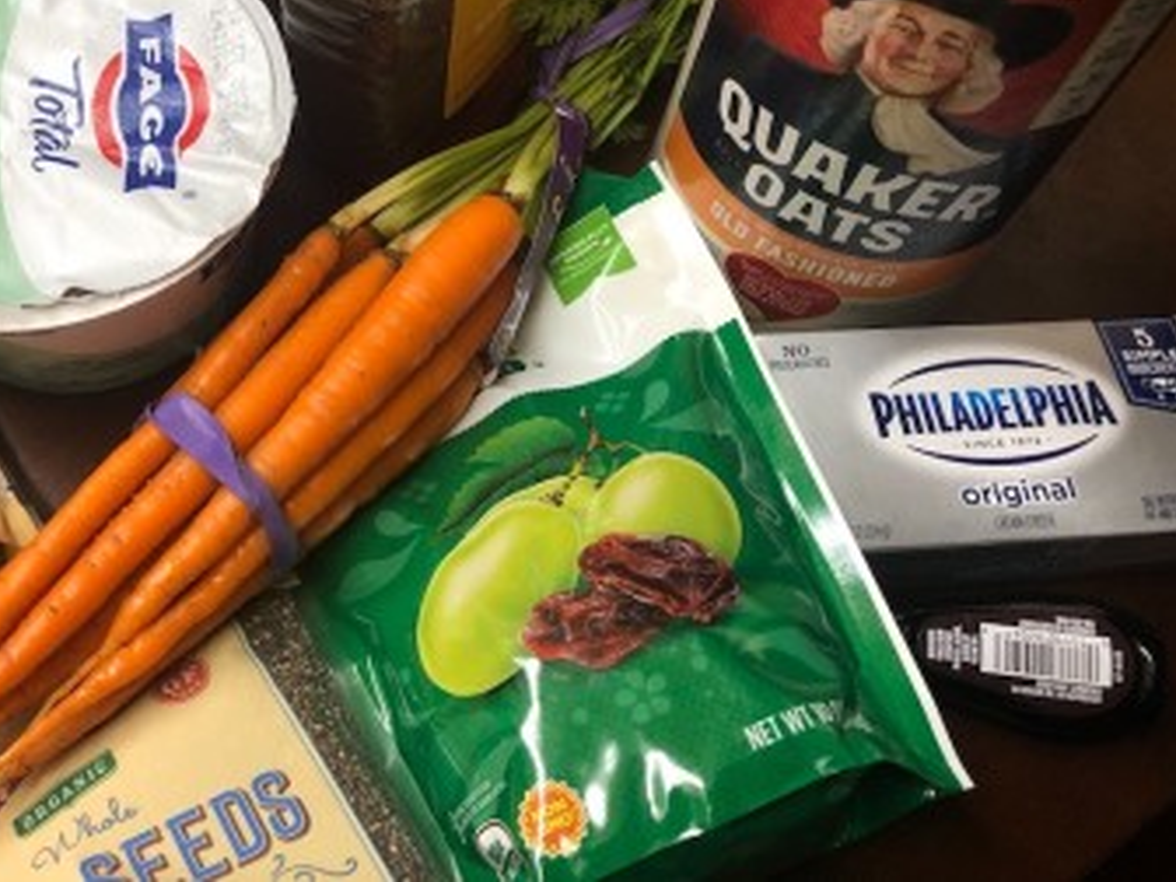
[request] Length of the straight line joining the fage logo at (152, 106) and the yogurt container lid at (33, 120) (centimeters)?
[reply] Somewhere around 2.7 cm.
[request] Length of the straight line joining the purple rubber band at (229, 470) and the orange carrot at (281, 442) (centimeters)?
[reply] Somewhere around 1.4 cm.
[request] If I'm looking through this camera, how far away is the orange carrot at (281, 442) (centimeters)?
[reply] About 55.1 cm from the camera.
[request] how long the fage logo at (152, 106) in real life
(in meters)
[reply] Best guess, 0.039 m.
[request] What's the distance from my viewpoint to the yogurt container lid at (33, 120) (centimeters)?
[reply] Estimated at 55.1 cm.
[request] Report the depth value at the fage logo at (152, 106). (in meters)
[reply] Around 0.554 m.
